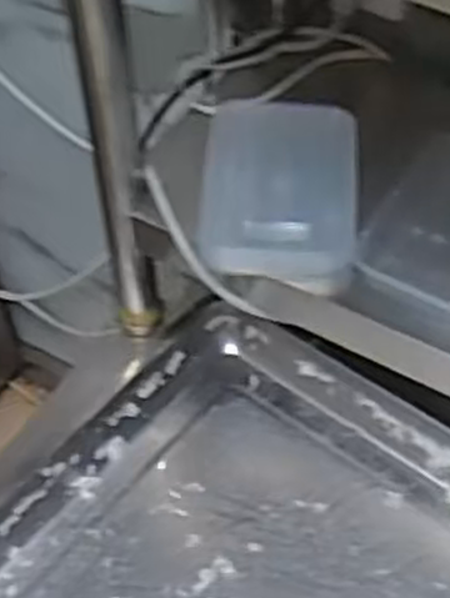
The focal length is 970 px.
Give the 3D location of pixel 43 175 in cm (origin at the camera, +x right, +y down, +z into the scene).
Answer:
(-26.9, -17.8, 150.8)

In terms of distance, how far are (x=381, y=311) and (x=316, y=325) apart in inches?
2.95

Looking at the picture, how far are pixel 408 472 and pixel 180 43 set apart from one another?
61.6cm

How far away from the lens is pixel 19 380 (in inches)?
71.12

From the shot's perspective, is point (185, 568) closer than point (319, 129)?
Yes

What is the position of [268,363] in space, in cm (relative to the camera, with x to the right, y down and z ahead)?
(3.7, 5.7, 84.0)

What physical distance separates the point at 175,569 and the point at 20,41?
2.655ft

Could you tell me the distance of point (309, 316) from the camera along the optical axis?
0.778m

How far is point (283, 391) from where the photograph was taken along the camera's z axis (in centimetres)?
83.5

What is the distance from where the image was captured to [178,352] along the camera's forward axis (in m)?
0.825

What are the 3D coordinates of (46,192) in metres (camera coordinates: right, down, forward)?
(-0.268, -0.155, 1.530)

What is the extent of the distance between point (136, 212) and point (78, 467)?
204 mm

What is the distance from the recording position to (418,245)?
0.749 meters

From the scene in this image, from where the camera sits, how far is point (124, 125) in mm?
716

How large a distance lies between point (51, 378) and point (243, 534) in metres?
1.147

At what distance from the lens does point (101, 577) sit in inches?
28.26

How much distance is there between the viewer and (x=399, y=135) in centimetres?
92.2

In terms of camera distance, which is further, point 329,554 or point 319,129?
point 319,129

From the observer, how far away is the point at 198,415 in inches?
32.23

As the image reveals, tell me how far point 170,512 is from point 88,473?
0.247 feet
